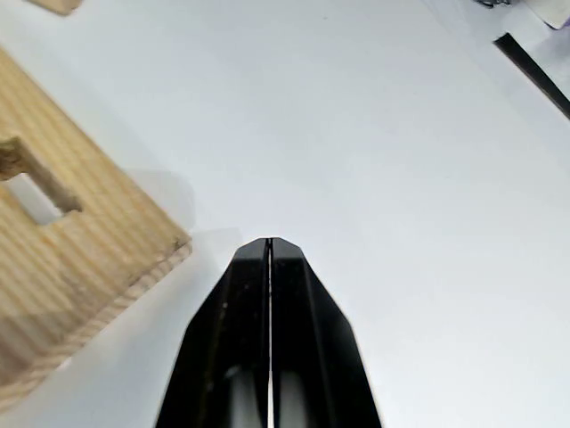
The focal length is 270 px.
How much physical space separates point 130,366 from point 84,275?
39mm

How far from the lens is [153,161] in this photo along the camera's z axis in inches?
5.44

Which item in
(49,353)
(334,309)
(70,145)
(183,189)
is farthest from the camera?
(183,189)

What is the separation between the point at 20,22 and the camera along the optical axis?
14.4cm

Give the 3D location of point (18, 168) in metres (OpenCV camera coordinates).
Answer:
(-0.108, -0.026, 0.111)

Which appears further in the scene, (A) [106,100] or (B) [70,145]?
(A) [106,100]

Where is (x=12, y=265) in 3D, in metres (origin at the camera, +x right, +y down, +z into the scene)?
(-0.086, 0.011, 0.087)

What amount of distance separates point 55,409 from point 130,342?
0.03 metres

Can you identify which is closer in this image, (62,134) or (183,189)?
(62,134)

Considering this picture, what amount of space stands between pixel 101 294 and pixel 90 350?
0.03 m

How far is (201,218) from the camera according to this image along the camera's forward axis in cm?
13.6

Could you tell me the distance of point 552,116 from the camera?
0.35 m

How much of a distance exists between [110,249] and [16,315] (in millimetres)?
32

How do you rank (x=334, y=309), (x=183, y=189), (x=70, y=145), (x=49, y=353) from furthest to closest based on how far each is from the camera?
1. (x=183, y=189)
2. (x=70, y=145)
3. (x=49, y=353)
4. (x=334, y=309)

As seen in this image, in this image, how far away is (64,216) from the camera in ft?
0.32

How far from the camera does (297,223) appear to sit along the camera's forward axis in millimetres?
153

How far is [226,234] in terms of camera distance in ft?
0.45

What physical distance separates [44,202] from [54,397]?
0.244 ft

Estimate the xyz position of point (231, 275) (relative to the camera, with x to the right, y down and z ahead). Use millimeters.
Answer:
(-13, 12, 75)

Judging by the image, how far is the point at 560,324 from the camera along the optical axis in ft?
0.65

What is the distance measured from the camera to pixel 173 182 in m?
0.14

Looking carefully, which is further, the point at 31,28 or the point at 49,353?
the point at 31,28

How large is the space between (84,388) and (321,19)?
31.2 cm
